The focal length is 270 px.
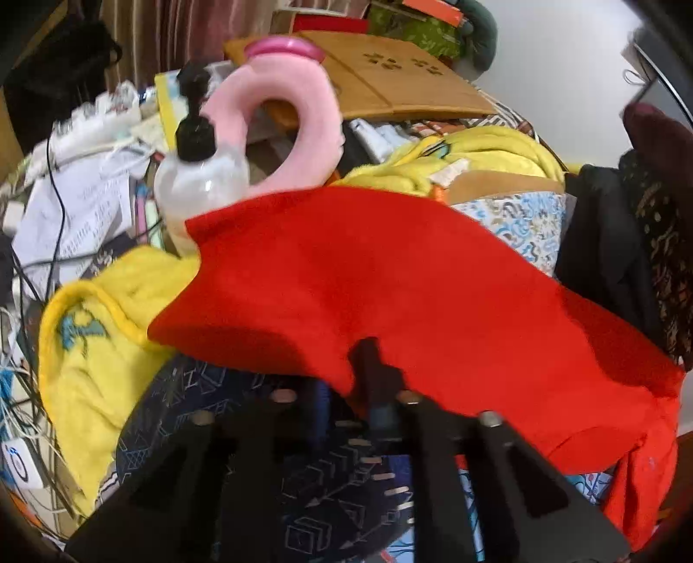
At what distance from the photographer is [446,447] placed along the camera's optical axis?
5.4 cm

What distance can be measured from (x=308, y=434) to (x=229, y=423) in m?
0.023

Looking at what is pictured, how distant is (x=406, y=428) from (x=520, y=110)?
153.4 centimetres

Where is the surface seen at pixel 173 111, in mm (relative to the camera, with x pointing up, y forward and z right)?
(258, 281, -266)

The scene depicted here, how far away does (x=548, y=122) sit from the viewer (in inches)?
33.63

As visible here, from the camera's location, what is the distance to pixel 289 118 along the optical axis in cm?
23.7

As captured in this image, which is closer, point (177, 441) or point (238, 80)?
point (177, 441)

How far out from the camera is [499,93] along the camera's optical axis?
3.176 ft

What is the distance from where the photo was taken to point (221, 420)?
0.063 meters

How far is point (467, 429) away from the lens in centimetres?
6.5

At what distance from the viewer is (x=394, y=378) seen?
8.5 centimetres

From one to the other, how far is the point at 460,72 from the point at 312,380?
1656mm

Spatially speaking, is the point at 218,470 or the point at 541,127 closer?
the point at 218,470

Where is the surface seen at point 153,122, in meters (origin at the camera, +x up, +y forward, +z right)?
(0.241, 0.271, -0.295)

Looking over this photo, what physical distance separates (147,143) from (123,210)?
0.397 feet

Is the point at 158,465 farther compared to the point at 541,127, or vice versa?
the point at 541,127

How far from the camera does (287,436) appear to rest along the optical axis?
6.3 centimetres

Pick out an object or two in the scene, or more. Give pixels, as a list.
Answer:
- clear plastic bottle [199,186]
- pink plush ring [285,116]
